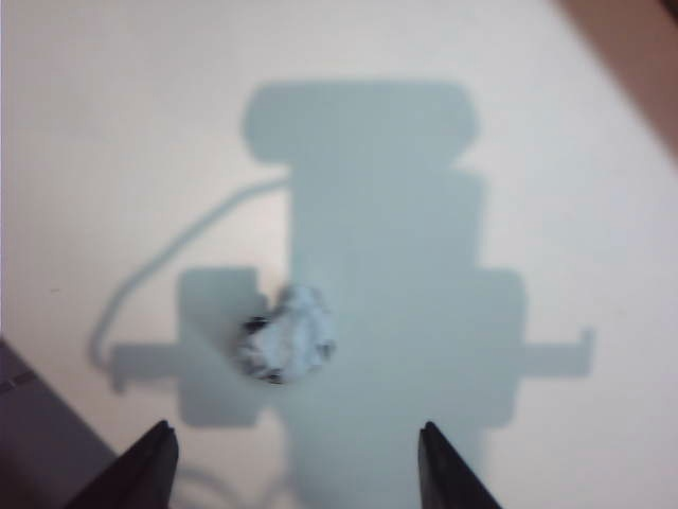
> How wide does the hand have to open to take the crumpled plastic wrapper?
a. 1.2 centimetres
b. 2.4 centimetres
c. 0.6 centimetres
b
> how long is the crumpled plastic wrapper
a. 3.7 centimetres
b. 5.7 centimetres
a
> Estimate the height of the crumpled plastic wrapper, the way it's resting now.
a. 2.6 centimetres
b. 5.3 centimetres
a
